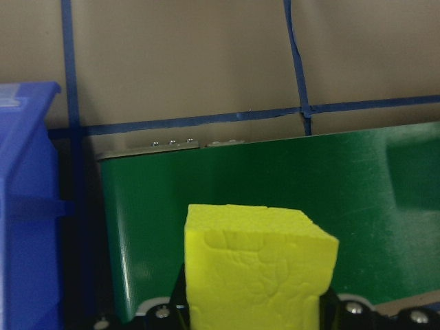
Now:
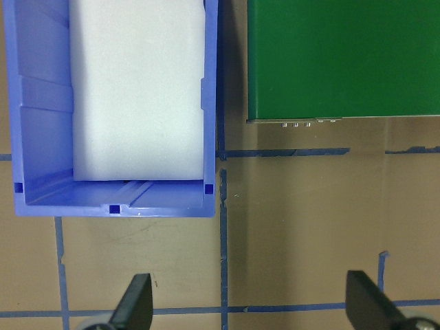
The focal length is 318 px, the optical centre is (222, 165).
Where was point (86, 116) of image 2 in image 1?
out of view
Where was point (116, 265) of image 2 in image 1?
out of view
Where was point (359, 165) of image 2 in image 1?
out of view
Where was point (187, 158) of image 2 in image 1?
out of view
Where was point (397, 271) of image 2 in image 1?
out of view
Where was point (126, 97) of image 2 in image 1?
out of view
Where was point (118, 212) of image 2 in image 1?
out of view
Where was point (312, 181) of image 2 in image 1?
out of view
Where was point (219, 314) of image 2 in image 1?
out of view
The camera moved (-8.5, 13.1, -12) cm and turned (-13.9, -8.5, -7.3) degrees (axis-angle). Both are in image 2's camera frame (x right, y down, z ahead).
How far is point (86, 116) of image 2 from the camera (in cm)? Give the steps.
In image 1: out of view, so can't triangulate
Depth ≈ 41.5 cm
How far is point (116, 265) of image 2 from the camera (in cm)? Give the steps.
In image 1: out of view, so can't triangulate
Depth ≈ 48.4 cm
